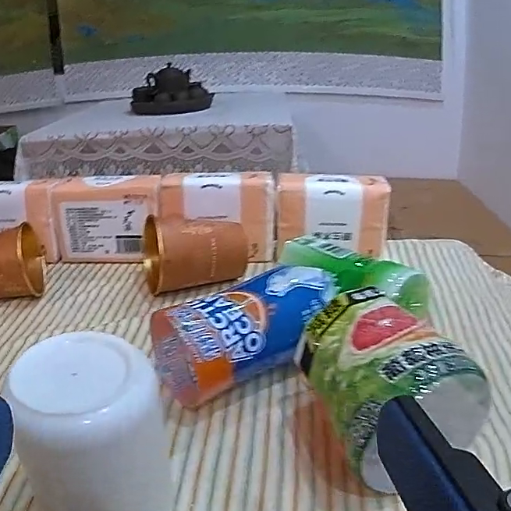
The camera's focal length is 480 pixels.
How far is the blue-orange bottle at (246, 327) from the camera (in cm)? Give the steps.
Real size ≈ 5.9 cm
Opposite edges: (232, 287), (262, 371)
Size in pixels = √((262 − 232)² + (371 − 287)²) = 89 px
Distance = focal length × real size ÷ size in pixels = 480 × 5.9 ÷ 89 = 31.8 cm
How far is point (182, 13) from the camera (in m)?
1.616
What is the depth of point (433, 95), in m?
1.602
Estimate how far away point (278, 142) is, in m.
1.086
